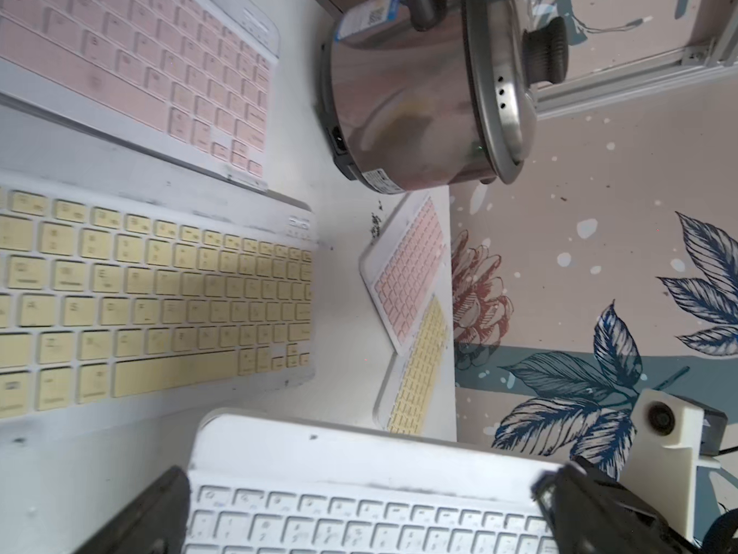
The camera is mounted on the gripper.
Q1. Which is at a greater distance from the camera, the spot at x=89, y=56 or the spot at x=654, y=523?
A1. spot at x=654, y=523

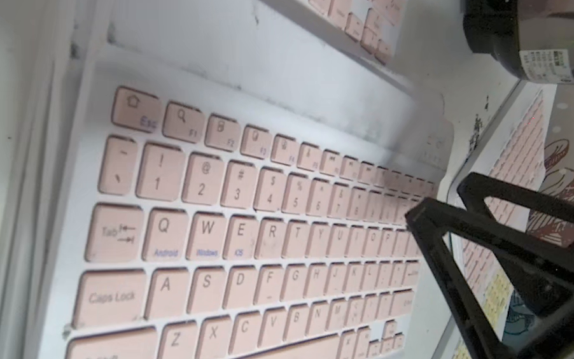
Q2. Which is at a greater distance from the camera, the spot at x=420, y=228 or the spot at x=46, y=298?
A2. spot at x=420, y=228

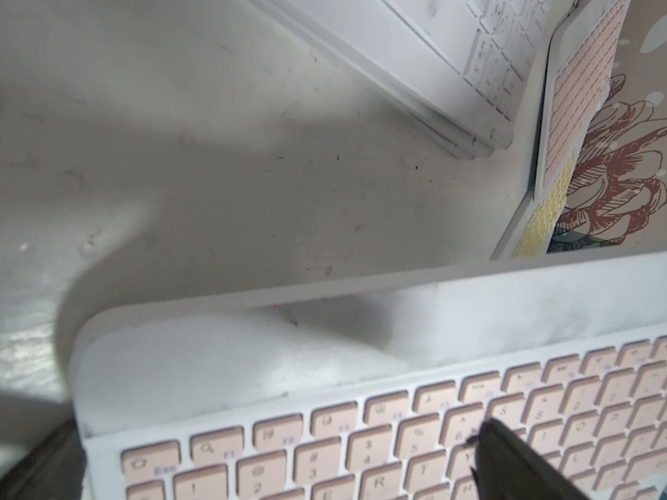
Q3. Which is at a greater distance from the camera, the spot at x=571, y=61 or the spot at x=560, y=316?
A3. spot at x=571, y=61

